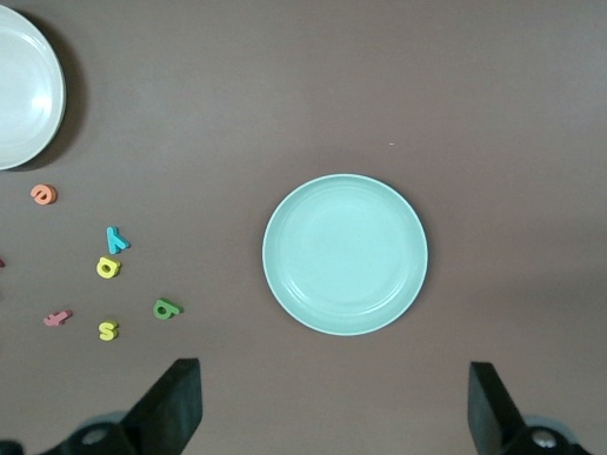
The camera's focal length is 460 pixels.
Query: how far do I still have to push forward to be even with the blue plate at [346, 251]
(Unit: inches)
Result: about 15.8 inches
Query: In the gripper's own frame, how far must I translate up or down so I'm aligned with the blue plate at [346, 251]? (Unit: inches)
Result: down: 1.7 inches
